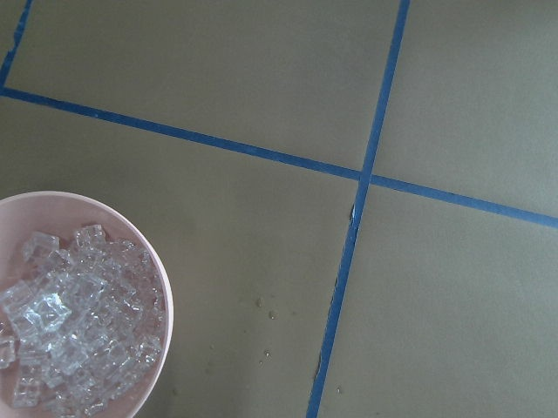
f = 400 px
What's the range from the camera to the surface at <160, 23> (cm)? 44.0 cm
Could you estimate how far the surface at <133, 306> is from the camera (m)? 0.362 m
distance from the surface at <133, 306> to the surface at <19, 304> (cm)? 9.9 cm
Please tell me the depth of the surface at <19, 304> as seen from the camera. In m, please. 0.354 m
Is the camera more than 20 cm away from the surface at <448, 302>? yes
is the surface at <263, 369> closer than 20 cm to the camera no
